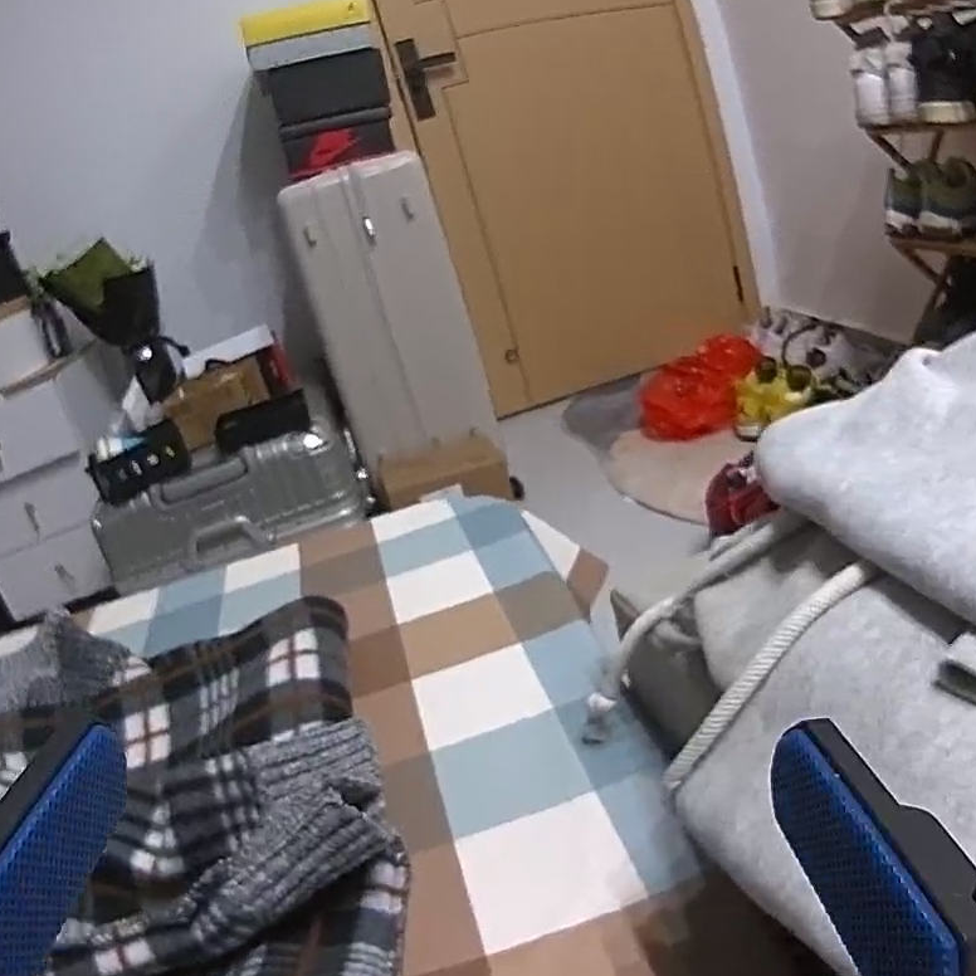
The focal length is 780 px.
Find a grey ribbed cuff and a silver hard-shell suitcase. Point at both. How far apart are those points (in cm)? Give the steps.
Grey ribbed cuff: pixel (305, 821), depth ≈ 27.6 cm
Silver hard-shell suitcase: pixel (355, 303), depth ≈ 140.0 cm
Gap across the image ≈ 49.3 cm
Depth gap = 140.0 − 27.6 = 112.4 cm
Total distance = √(gap across the image² + depth gap²) = √(49.3² + 112.4²) = 122.7 cm
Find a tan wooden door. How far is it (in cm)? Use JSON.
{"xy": [502, 3], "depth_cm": 166.0}
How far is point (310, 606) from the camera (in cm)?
44.8
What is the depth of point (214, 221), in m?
1.688
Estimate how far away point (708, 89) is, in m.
1.831
